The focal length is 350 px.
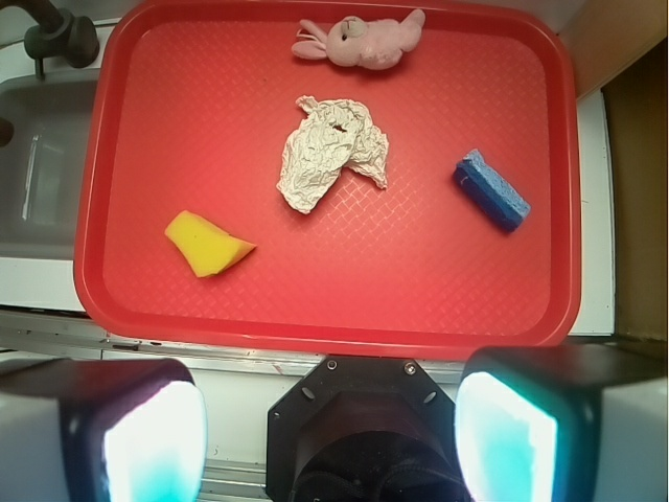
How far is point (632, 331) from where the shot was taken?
26.0 centimetres

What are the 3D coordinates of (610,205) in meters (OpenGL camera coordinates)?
(0.255, 0.044, -0.280)

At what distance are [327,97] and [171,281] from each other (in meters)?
0.204

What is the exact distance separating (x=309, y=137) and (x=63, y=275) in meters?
0.244

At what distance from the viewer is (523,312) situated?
0.275m

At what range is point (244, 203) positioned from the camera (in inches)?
11.37

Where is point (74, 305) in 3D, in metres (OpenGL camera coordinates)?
(-0.211, -0.043, -0.287)

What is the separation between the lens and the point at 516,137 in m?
0.285

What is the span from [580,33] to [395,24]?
0.162m

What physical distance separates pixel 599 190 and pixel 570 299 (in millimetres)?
103

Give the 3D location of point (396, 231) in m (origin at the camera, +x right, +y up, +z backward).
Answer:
(0.065, 0.020, -0.282)

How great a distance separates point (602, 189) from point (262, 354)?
1.059 feet

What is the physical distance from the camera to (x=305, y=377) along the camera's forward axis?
10.14 inches

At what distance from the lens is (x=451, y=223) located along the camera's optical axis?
0.282 metres

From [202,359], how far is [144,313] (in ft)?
0.207

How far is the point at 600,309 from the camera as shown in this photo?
27.5cm

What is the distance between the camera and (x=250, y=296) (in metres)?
0.283

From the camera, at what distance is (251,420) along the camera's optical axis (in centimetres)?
27.8
